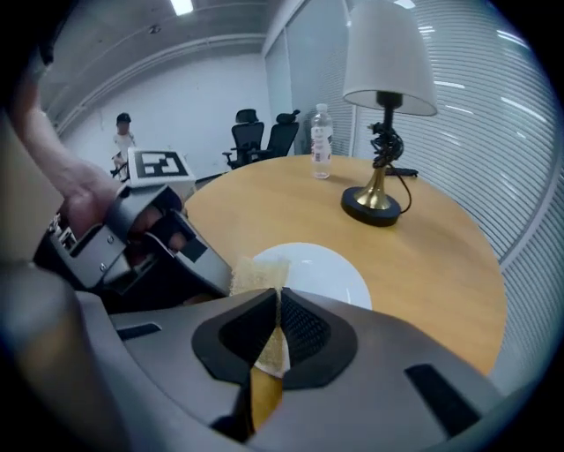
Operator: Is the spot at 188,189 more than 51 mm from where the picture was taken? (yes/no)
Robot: Yes
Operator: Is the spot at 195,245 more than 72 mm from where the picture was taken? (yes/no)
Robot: Yes
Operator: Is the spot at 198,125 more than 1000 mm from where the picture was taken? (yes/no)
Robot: Yes
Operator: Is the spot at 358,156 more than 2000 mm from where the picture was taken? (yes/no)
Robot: No
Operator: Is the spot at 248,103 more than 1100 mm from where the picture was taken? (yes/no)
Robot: Yes
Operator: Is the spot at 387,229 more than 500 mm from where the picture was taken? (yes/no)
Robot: No
